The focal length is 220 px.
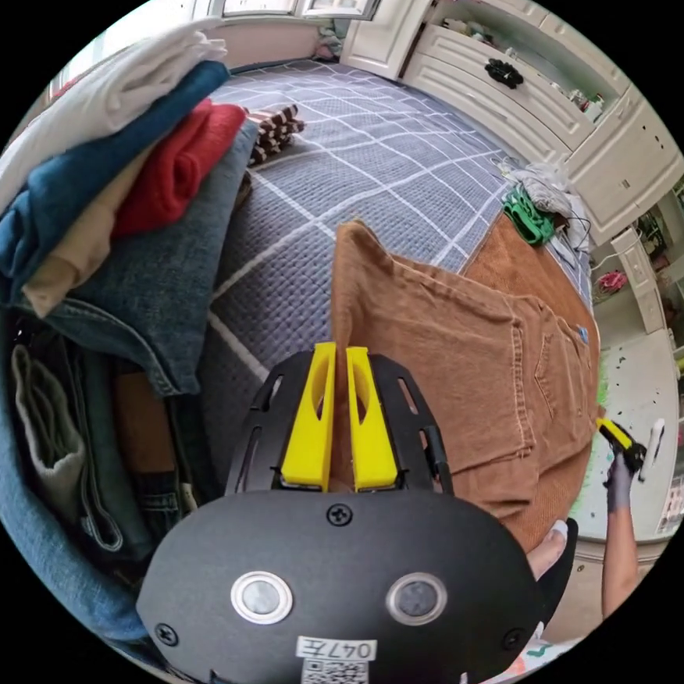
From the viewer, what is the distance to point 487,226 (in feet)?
1.87

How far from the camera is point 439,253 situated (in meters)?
0.46

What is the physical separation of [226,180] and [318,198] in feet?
0.81

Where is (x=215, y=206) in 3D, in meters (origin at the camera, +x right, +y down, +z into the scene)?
(-0.154, -0.165, 0.212)

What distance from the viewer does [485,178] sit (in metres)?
0.72

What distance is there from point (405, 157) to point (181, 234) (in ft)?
2.58

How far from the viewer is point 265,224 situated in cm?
37.3

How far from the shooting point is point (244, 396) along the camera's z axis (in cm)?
27.9

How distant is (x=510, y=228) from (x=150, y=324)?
39.46 inches

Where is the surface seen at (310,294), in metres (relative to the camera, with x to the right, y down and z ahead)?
(-0.051, -0.076, 0.348)

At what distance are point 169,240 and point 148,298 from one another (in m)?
0.06

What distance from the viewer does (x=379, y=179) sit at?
19.96 inches

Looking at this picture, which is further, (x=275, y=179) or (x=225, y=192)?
(x=275, y=179)

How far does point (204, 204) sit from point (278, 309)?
0.18m

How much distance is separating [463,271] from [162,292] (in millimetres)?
554

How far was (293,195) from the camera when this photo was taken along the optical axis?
41.2cm

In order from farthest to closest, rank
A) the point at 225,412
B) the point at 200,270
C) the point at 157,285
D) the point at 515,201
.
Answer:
the point at 515,201
the point at 225,412
the point at 200,270
the point at 157,285

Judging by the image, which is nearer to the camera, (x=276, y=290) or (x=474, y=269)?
(x=276, y=290)

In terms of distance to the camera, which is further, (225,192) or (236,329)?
(236,329)

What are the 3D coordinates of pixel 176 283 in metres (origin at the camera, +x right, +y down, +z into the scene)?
(-0.162, -0.059, 0.176)

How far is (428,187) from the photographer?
0.56 meters

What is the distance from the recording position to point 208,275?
0.22m

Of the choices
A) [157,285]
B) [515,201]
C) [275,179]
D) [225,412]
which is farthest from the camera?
[515,201]
